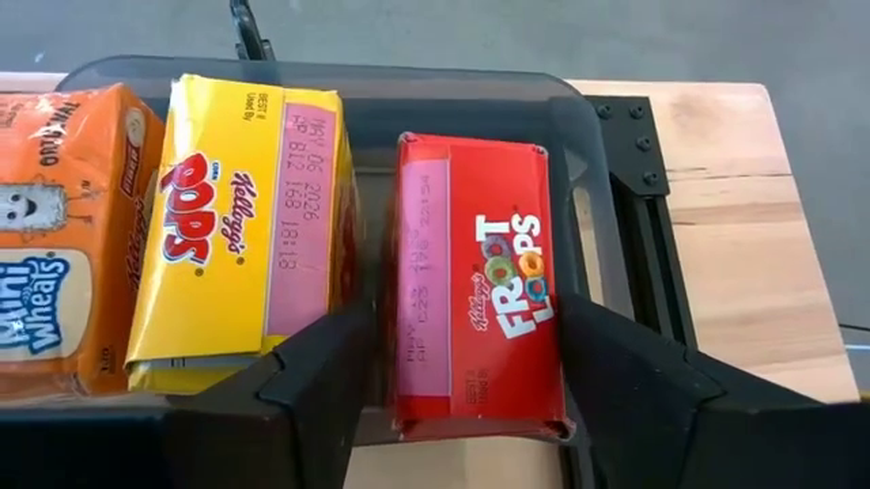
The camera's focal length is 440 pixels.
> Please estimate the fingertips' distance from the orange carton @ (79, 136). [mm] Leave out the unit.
100
